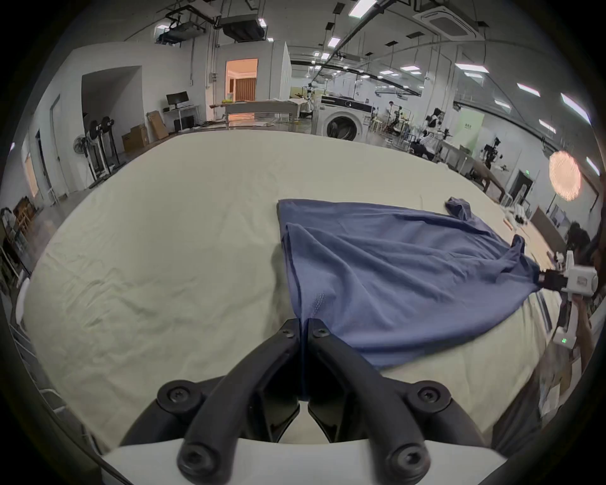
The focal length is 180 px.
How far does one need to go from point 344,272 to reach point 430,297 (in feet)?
0.33

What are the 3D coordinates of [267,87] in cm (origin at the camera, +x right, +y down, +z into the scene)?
(-123.0, -532.4, 455.0)

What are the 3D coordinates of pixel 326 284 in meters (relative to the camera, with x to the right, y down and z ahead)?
(0.020, 0.036, 0.153)

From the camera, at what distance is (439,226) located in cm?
29.9

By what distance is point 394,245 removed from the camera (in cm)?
19.5

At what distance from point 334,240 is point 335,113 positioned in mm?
1975

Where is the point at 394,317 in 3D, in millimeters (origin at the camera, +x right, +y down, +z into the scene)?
(79, 66, 135)

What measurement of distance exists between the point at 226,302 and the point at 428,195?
1.913 ft

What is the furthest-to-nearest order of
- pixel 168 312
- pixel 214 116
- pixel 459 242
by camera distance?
pixel 214 116 > pixel 459 242 > pixel 168 312

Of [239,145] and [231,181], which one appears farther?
[239,145]

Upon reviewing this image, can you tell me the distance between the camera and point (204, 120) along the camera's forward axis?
4419 mm

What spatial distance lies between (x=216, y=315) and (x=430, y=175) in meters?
0.89

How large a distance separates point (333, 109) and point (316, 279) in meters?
2.02

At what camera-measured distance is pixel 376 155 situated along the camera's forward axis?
682 millimetres

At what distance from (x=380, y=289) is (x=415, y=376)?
0.09m

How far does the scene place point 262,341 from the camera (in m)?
0.15

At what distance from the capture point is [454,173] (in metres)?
0.89

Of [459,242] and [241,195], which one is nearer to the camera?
[459,242]

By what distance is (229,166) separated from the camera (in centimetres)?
41.8

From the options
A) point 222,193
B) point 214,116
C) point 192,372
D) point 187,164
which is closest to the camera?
point 192,372

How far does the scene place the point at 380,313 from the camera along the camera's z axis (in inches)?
5.34

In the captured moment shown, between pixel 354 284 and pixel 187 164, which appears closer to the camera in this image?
pixel 354 284

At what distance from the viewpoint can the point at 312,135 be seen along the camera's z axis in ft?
2.67
